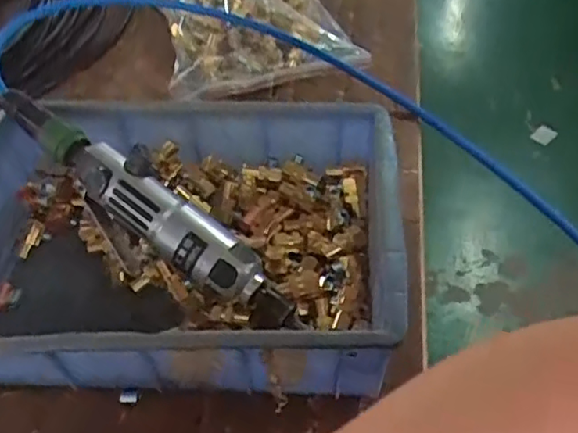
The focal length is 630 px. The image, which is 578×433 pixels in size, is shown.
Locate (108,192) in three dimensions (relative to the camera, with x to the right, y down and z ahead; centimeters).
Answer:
(-12.1, -1.6, 42.0)

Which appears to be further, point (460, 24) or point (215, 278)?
point (460, 24)

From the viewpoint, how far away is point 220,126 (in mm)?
474

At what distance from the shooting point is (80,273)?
0.458 meters

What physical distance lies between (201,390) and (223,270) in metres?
0.077

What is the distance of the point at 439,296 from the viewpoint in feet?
4.458

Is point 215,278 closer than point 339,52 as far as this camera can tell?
Yes

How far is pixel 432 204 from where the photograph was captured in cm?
142.5

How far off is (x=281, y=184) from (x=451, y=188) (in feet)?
3.176

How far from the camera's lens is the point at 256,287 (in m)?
0.399

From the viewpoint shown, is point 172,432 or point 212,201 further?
point 212,201

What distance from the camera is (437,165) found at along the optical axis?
1.317 m

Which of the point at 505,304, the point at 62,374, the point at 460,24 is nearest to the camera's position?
the point at 62,374

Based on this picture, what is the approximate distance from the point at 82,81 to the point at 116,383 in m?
0.369

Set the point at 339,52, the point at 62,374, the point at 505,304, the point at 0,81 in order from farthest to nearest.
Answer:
the point at 505,304, the point at 339,52, the point at 0,81, the point at 62,374

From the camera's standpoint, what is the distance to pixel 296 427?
1.267ft

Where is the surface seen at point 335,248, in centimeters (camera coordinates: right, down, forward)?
(3.3, 2.2, 43.4)

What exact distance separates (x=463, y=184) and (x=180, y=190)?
1.005m

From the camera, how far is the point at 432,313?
1.319 metres

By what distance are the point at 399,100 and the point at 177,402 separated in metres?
0.340

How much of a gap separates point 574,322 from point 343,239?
0.171 m

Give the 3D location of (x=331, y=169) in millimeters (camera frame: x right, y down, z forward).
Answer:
(33, -37, 486)

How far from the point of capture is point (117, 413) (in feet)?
1.298
